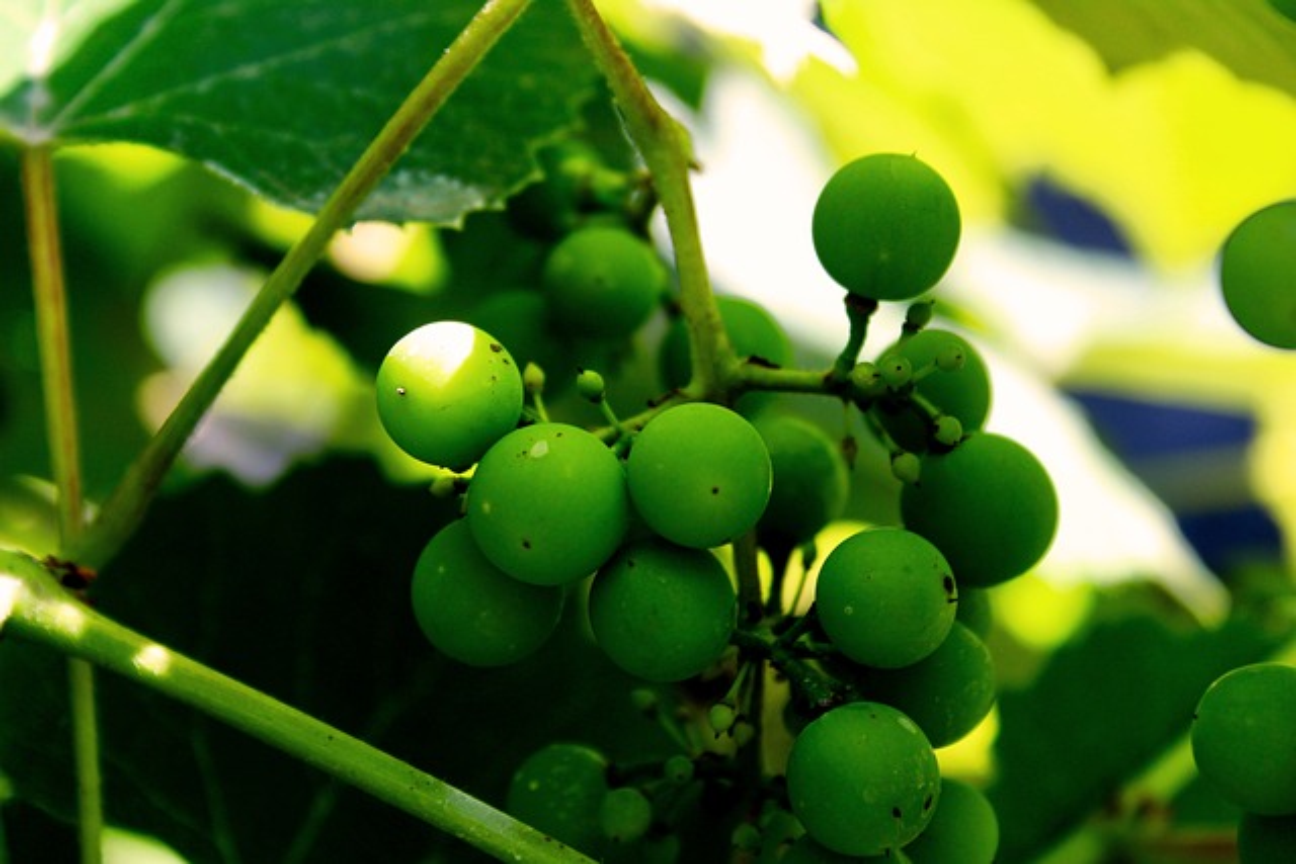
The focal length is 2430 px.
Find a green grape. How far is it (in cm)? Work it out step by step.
Pixel: (983, 508)
Edges: (922, 466), (1045, 549)
Size in the image = √((1045 − 922)² + (549 − 466)²) = 148 px
Physical size ≈ 1.4 cm
Distance from the camera = focal length × physical size / size in the image = 2430 × 1.4 / 148 = 23.0 cm
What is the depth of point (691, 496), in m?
0.208
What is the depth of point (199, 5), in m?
0.281
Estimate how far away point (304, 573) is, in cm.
28.1
